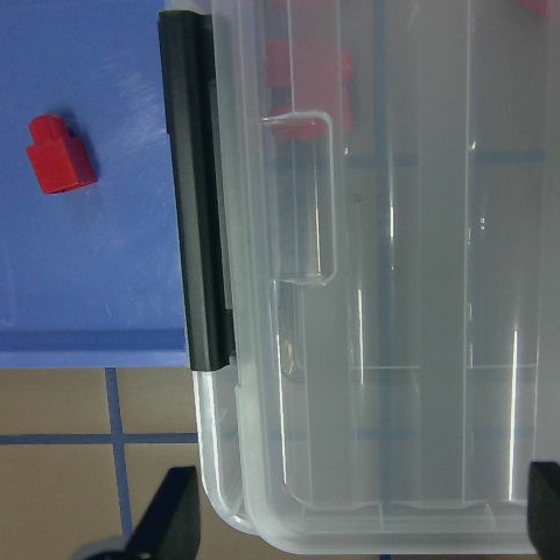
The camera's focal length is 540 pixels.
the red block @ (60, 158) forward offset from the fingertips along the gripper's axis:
10.2 inches
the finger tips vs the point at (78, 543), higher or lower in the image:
higher
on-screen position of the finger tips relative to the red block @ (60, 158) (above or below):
below
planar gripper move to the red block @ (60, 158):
left by 8.2 inches; up by 4.8 inches
